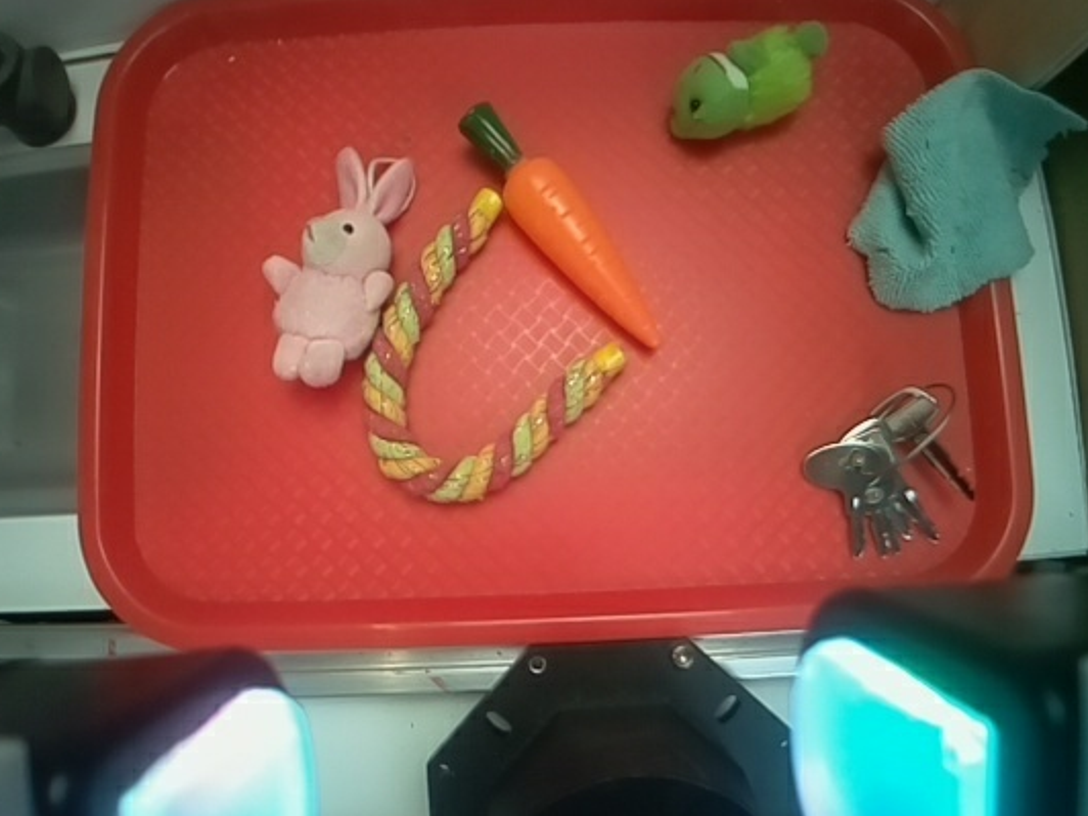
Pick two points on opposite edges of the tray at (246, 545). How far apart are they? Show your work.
True size ≈ 41.1 cm
Opposite edges: (84, 326), (1010, 286)
Apparent size = √((1010 - 84)² + (326 - 286)²) = 927 px
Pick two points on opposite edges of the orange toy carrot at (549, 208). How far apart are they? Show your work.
True size ≈ 12.4 cm
Opposite edges: (464, 115), (657, 326)
Apparent size = √((657 - 464)² + (326 - 115)²) = 286 px
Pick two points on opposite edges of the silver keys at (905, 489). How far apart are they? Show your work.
True size ≈ 6.1 cm
Opposite edges: (861, 422), (937, 539)
Apparent size = √((937 - 861)² + (539 - 422)²) = 140 px
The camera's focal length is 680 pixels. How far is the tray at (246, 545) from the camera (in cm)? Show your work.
Distance from the camera = focal length · true size / apparent size = 680 · 41.1 / 927 = 30.1 cm
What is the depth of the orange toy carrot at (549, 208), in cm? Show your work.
Distance from the camera = focal length · true size / apparent size = 680 · 12.4 / 286 = 29.5 cm
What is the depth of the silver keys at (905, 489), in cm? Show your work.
Distance from the camera = focal length · true size / apparent size = 680 · 6.1 / 140 = 29.6 cm
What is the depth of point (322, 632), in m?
0.28
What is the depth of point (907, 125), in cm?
27.4
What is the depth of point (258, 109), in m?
0.31
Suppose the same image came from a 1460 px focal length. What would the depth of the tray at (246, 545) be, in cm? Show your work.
Distance from the camera = focal length · true size / apparent size = 1460 · 41.1 / 927 = 64.7 cm
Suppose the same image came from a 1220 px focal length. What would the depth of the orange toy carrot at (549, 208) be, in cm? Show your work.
Distance from the camera = focal length · true size / apparent size = 1220 · 12.4 / 286 = 52.9 cm
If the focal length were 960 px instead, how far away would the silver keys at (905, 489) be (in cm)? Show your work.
Distance from the camera = focal length · true size / apparent size = 960 · 6.1 / 140 = 41.8 cm
